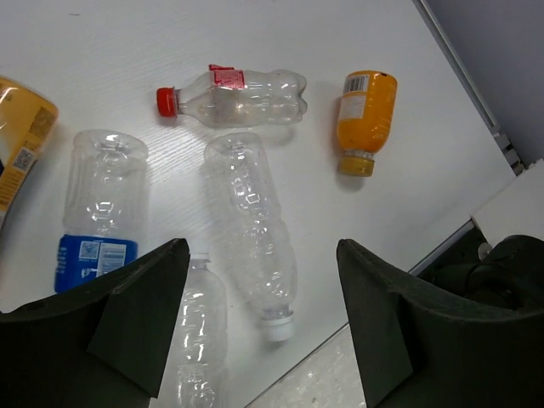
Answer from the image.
Q1. Note to self: check how much farther pixel <226, 232> is from the camera than pixel <383, 266>. Measure in cm. Digits only.
A1. 26

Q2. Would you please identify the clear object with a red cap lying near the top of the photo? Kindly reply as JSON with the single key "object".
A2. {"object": "plastic bottle"}

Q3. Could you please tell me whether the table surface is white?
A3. Yes, it is white.

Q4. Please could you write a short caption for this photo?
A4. Assorted bottles below a gripper

Q5. Is the stubby orange bottle seen at <366, 119> nearer to the camera than the blue-labelled bottle seen at <100, 212>, or the other way round?
A5. blue-labelled bottle

